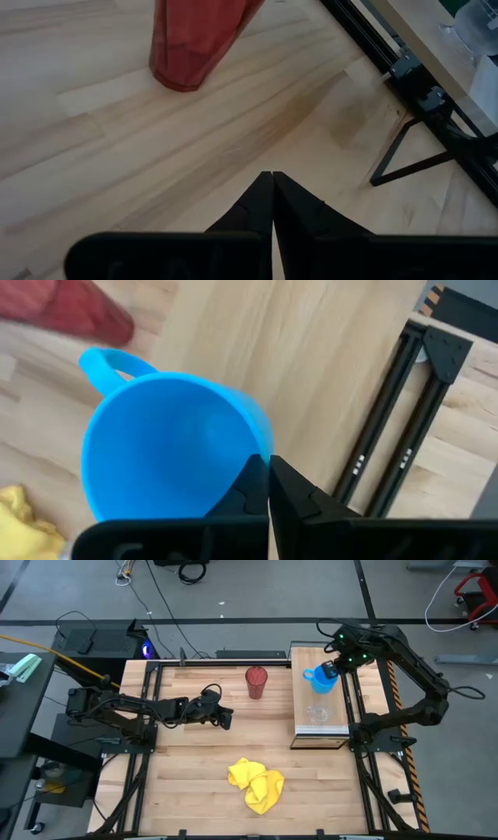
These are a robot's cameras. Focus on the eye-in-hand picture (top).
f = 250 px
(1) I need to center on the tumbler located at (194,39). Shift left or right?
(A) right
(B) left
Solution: B
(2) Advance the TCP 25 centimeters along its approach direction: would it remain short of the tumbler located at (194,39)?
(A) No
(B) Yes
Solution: A
